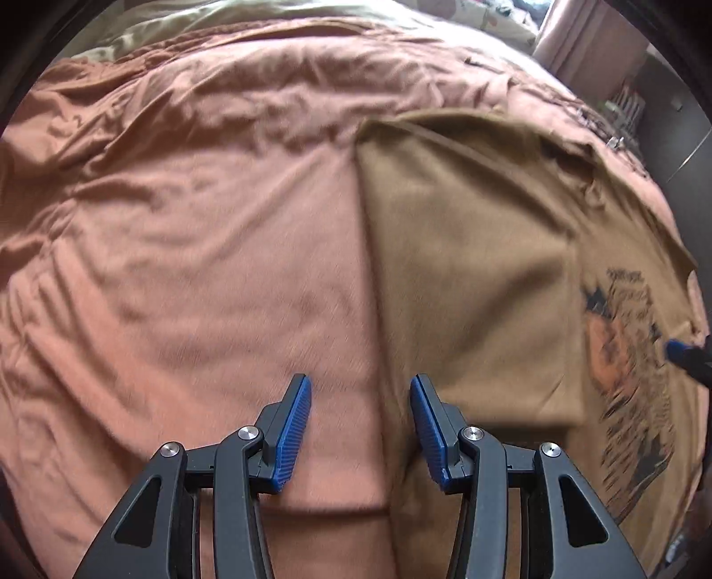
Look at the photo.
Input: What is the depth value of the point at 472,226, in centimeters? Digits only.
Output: 15.5
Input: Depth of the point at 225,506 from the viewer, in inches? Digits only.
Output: 1.8
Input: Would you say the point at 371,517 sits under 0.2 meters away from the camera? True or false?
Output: true
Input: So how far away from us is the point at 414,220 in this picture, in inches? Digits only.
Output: 5.9
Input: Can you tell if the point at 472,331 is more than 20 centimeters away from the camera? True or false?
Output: false
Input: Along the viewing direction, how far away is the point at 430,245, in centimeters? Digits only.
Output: 14.5
